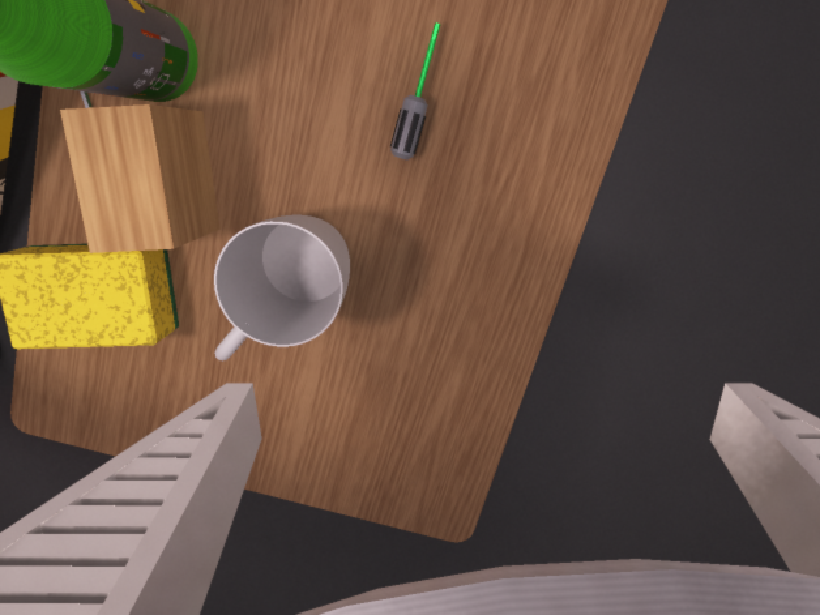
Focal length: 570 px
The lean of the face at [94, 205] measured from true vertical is 90 deg.
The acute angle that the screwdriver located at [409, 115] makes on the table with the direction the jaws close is 73 deg.
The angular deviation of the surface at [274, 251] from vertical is 90 deg.
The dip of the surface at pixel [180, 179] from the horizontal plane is 90 deg.
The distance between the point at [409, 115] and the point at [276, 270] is 14 cm.
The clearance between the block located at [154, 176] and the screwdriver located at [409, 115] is 13 cm.
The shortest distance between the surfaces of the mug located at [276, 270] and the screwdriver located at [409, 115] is 6 cm.
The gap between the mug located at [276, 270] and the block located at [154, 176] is 3 cm.
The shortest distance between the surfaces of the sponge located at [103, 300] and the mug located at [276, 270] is 5 cm.
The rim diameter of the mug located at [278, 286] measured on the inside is 7 cm.
